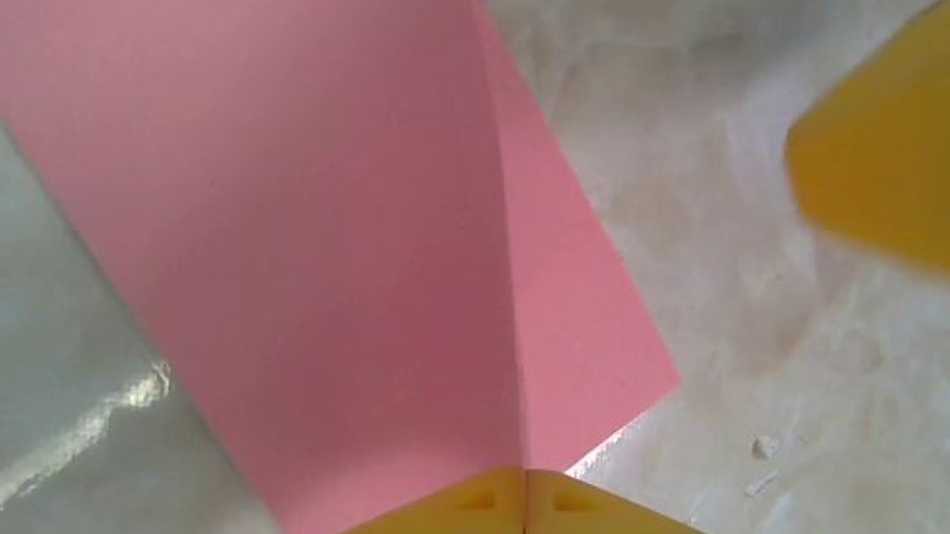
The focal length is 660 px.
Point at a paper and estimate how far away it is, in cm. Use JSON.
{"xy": [242, 90], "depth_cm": 13.1}
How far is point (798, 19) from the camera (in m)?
0.19
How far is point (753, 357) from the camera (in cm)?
17.6
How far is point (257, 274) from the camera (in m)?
0.13
